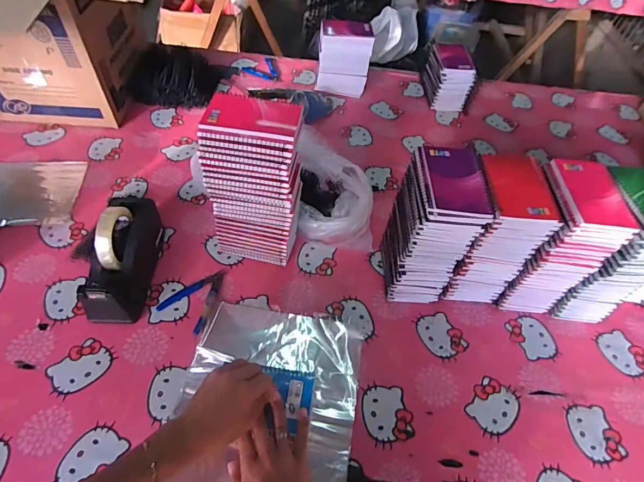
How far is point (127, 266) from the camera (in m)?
0.611
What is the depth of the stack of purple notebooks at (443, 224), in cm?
64.9
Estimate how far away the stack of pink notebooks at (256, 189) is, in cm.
65.7
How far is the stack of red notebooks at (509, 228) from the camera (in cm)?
64.7
